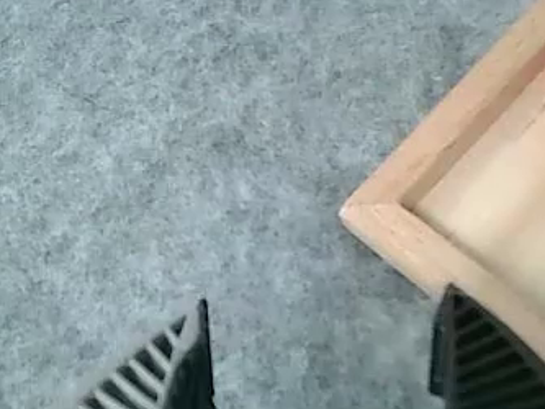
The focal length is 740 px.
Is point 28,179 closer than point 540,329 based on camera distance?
No

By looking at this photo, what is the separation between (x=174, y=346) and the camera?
0.374ft

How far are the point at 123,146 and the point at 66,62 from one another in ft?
0.141

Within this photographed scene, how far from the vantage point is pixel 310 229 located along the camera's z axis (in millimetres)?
179

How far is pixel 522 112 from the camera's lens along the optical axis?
170mm

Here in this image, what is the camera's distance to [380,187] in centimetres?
16.9

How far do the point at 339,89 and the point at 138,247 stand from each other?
6.7 centimetres

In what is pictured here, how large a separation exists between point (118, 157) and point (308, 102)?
57 mm

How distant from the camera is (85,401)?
0.339ft

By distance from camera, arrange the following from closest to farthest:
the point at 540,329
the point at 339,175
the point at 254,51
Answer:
the point at 540,329
the point at 339,175
the point at 254,51

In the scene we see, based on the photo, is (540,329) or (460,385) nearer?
(460,385)

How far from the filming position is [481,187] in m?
0.165

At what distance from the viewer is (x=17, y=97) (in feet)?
0.773

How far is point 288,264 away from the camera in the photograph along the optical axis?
0.177 m

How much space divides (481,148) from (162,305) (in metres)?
0.086

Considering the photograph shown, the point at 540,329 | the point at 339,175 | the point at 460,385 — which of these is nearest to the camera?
the point at 460,385

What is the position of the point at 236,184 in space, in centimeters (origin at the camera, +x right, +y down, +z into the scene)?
(-0.9, -0.5, 19.2)

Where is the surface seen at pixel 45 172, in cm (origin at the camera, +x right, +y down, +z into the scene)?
(-6.6, -0.9, 21.8)

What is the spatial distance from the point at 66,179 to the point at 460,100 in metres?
0.112

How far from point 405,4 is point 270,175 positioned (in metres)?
0.060

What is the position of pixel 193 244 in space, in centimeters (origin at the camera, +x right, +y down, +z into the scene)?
(-2.0, 1.0, 18.9)

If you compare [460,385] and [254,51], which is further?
[254,51]

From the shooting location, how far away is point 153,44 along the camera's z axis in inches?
8.89
